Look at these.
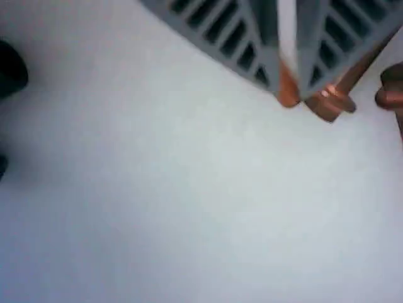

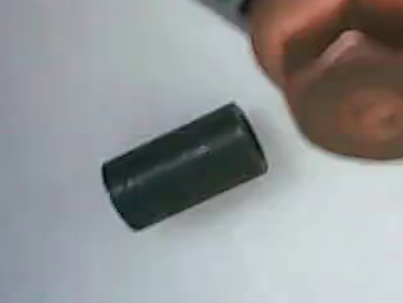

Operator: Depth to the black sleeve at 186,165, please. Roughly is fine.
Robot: The depth is 24 centimeters.
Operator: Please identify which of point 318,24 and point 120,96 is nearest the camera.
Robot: Closer: point 318,24
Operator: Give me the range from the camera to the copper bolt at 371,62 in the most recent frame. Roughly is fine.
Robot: Roughly 6 centimeters.
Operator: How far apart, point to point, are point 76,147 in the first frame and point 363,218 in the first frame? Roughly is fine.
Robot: Roughly 23 centimeters in a straight line.
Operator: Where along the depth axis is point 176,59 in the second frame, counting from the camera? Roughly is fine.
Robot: Approximately 28 centimeters.
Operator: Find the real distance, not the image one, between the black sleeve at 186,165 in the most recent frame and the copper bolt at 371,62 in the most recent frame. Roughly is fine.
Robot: 17 centimeters or so.
